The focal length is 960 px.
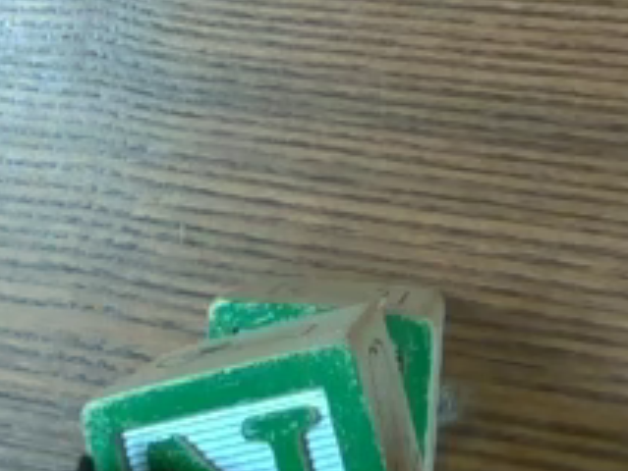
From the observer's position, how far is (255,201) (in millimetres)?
160

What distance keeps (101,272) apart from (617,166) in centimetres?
8.7

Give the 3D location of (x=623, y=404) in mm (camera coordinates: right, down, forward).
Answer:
(48, 26, 152)

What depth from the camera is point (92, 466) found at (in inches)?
3.71

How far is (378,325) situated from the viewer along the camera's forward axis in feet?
0.359

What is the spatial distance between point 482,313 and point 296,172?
0.038m

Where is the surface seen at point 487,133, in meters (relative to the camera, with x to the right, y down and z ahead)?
(0.028, -0.016, 0.153)

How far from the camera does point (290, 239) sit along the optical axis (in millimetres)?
159

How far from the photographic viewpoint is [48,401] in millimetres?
169

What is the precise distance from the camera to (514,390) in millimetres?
155

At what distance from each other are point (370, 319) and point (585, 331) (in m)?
0.056

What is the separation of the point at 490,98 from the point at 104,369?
80mm

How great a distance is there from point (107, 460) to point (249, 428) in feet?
0.047

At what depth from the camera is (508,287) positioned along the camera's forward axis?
154 millimetres

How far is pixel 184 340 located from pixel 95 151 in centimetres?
3.6

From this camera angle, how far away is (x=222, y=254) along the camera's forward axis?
16.2 centimetres

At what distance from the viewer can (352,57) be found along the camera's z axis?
0.511 feet

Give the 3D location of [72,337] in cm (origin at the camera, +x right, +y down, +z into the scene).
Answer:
(-4.2, 1.8, 16.7)
